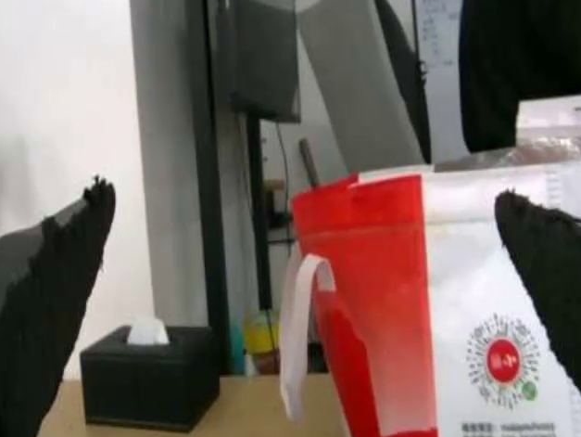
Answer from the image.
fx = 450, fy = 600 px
**Question:** How much farther than point column 337, row 247 is point column 500, row 35 from the camera? Round it. Tell me briefly.
**Answer:** by 0.78 m

**Question:** Give me the range from the camera to point column 30, row 161. Round it. Tell me briefly.
**Answer:** Close to 0.92 m.

**Question:** Can you tell how far point column 235, row 71 is from the camera? Round it. Answer in a sentence.
**Answer:** The depth is 0.78 m.

**Question:** hey which is further back, point column 348, row 123 or point column 389, row 194
Answer in a sentence.
**Answer:** Point column 348, row 123 lies farther out.

